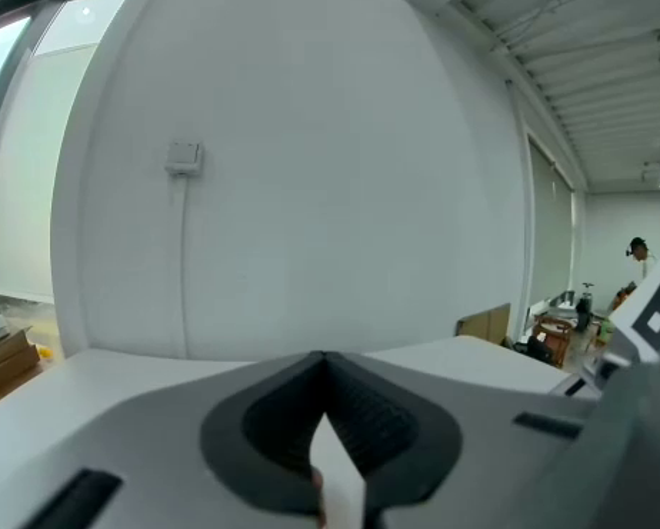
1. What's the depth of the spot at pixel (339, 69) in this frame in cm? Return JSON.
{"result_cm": 58.0}
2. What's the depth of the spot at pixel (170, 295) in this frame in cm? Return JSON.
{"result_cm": 47.4}
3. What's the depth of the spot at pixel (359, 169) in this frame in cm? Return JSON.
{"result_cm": 64.5}
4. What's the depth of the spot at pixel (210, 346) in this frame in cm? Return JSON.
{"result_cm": 52.2}
